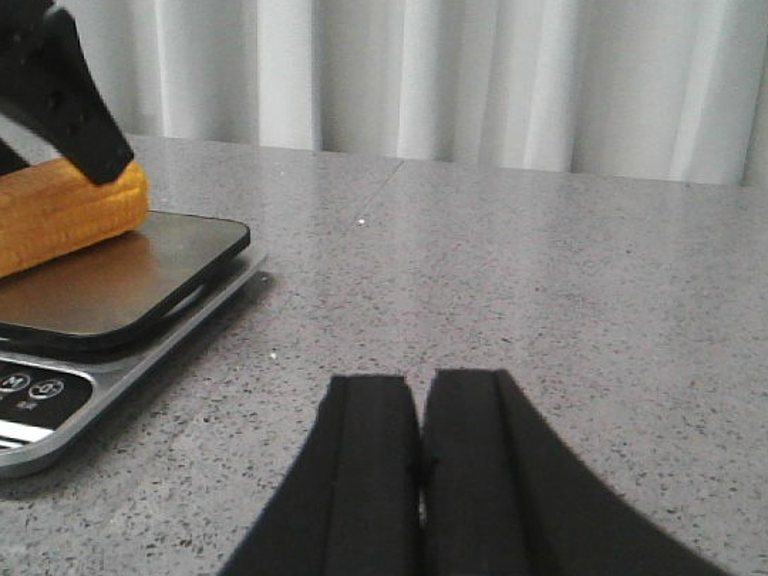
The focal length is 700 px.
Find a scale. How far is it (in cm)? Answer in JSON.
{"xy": [56, 337], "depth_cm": 28.2}
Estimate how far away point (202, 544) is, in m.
0.23
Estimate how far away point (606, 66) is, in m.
0.67
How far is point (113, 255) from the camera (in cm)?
35.2
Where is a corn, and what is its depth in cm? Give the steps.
Location: (33, 215)
Edges: (31, 167), (56, 256)
Size in pixels = √((56 − 31)² + (256 − 167)²) = 92 px
True size ≈ 4.5 cm
Distance from the camera = focal length × true size ÷ size in pixels = 700 × 4.5 ÷ 92 = 34.2 cm
